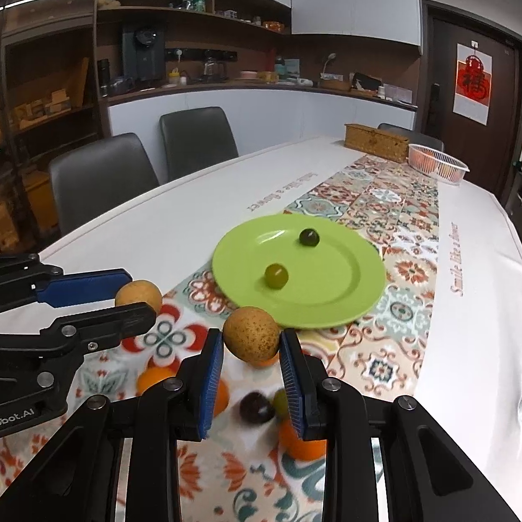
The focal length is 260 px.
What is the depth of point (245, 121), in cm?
134.5
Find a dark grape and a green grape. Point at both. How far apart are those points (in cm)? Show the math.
Dark grape: pixel (308, 237), depth ≈ 35.4 cm
Green grape: pixel (276, 276), depth ≈ 28.7 cm
Gap in the image plane ≈ 7.3 cm
Depth gap = 35.4 − 28.7 = 6.7 cm
Straight-line distance = √(gap in the image plane² + depth gap²) = √(7.3² + 6.7²) = 9.9 cm
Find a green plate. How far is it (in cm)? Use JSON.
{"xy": [352, 287], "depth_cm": 29.2}
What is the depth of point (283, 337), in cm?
10.9
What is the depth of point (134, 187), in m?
0.82
